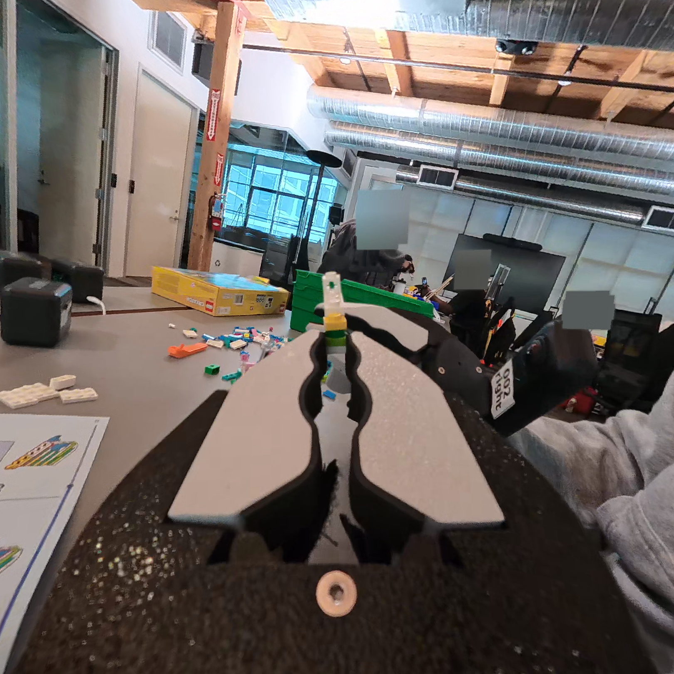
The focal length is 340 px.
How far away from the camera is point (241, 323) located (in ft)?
2.294

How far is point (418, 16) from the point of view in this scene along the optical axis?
2.522 metres

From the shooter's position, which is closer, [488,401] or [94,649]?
[94,649]

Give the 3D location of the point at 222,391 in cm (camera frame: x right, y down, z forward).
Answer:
(-3.3, 1.6, 9.4)

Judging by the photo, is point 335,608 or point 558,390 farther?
point 558,390

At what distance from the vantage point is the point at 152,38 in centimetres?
403.3

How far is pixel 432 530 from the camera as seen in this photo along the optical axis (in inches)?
2.37

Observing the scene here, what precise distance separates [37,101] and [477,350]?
482.6 centimetres

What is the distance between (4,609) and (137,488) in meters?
0.121

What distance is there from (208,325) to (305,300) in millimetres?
213

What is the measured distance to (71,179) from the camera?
4.098 meters

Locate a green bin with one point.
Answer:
(370, 297)

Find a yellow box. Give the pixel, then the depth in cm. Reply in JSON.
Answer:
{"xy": [214, 291], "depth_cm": 68.1}

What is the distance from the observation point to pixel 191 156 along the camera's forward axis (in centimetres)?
501.7

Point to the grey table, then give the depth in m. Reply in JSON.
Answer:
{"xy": [114, 362], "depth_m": 0.372}

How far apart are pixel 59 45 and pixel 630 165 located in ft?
20.410

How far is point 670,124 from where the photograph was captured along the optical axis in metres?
4.153

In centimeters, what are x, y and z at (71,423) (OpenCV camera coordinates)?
(-20.2, 6.7, 24.8)

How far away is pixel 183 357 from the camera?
0.436m

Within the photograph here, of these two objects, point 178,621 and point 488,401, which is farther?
point 488,401
